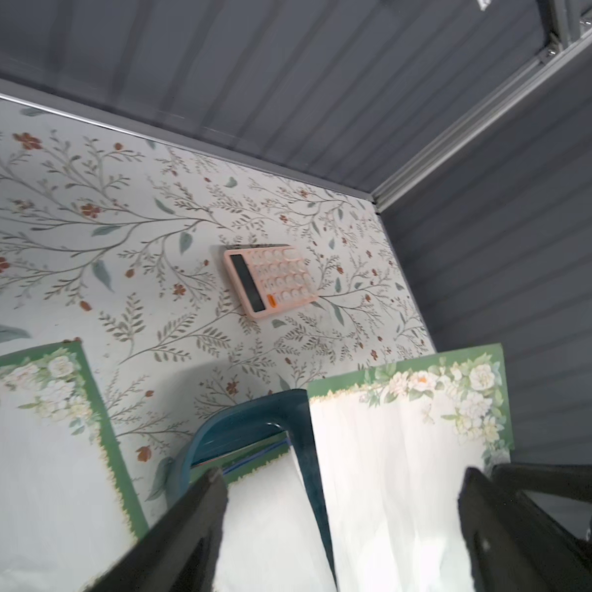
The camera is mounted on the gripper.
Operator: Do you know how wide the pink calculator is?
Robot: 8.7 cm
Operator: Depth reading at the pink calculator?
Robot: 43.9 cm
